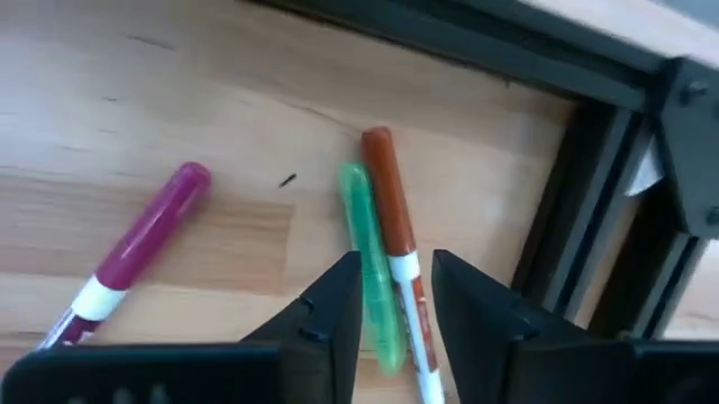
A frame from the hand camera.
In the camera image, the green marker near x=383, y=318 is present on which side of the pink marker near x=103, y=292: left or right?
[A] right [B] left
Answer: [A] right
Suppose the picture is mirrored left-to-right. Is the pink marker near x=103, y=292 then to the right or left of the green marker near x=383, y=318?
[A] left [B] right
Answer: [B] right
